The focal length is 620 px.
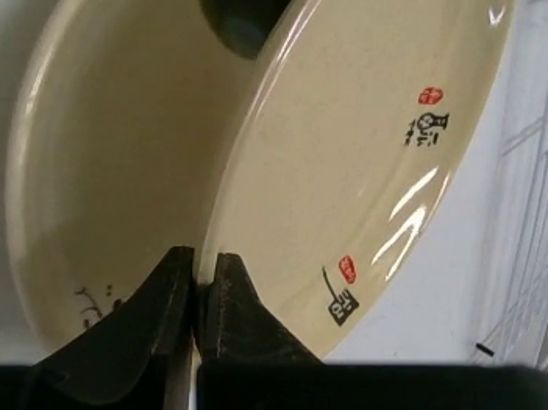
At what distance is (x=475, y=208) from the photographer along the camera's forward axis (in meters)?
0.451

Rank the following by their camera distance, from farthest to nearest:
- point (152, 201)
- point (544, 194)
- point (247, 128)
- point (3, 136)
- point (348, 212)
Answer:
point (544, 194) > point (348, 212) > point (152, 201) > point (3, 136) > point (247, 128)

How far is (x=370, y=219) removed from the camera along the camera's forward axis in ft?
0.718

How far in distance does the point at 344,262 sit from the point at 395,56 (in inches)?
2.81

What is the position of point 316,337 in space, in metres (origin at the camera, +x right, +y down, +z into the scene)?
(0.014, 0.044, 0.207)

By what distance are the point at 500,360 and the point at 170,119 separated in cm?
55.8

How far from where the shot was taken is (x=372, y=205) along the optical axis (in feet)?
0.712

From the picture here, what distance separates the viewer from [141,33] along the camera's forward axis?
16.4 cm

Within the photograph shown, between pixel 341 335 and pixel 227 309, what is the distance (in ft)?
0.390

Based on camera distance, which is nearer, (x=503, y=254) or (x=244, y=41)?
(x=244, y=41)

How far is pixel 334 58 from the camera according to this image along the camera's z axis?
0.547 ft

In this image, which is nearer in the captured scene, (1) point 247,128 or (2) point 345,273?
(1) point 247,128

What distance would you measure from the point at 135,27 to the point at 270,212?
0.063 metres

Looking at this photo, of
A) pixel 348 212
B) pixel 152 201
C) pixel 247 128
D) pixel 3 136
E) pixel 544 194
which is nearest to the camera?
pixel 247 128

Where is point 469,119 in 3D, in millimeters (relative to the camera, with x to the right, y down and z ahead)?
(70, -31, 225)

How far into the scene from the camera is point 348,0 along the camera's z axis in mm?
156

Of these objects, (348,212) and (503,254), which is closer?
(348,212)

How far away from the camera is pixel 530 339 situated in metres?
0.734

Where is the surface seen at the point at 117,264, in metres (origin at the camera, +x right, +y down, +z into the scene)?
(-0.047, 0.018, 0.181)

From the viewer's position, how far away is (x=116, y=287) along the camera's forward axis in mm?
180

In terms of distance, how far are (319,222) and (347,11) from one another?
6.8cm

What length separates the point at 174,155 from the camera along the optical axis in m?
0.190

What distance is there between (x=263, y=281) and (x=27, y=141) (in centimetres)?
8.2
